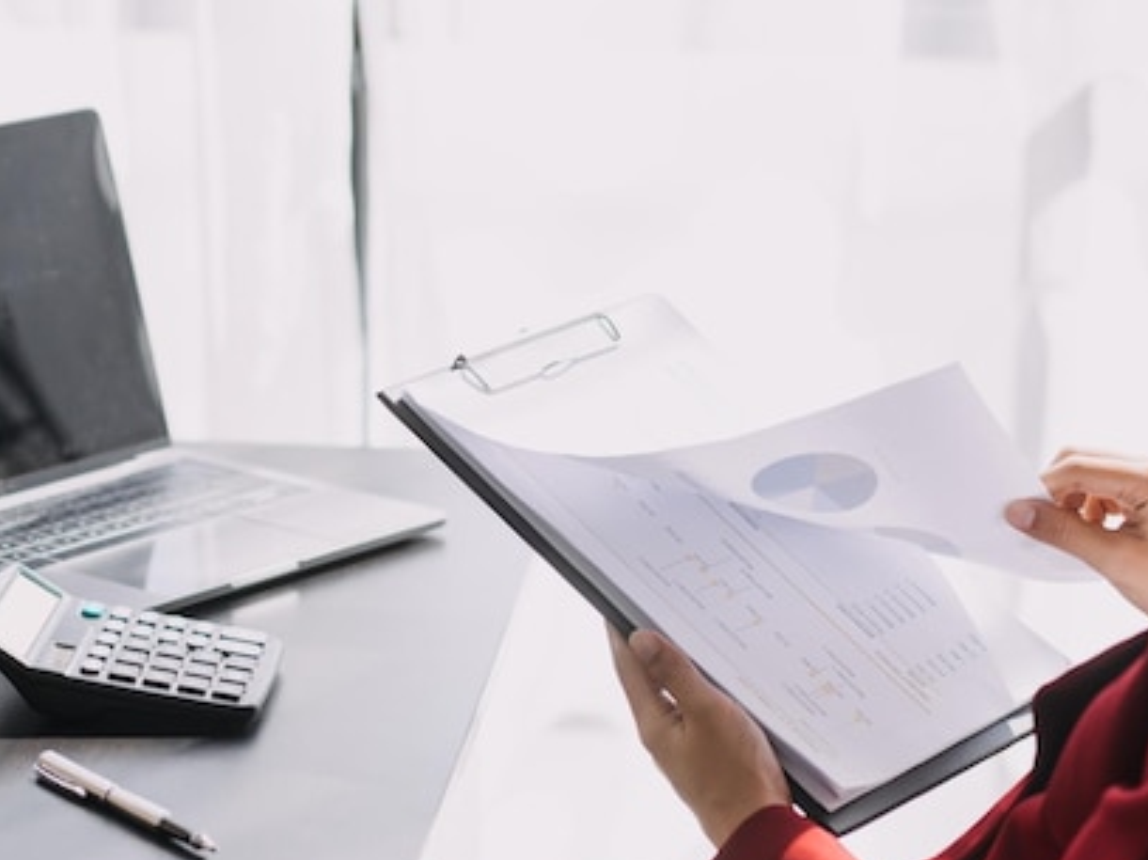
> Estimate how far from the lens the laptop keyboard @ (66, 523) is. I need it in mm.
1756
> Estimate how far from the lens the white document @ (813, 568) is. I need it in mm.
1533
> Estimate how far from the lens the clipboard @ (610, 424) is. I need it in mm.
1521
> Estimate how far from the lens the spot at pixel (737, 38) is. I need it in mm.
2249
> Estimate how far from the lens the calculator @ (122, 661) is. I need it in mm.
1526
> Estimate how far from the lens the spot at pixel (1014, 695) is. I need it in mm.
1537
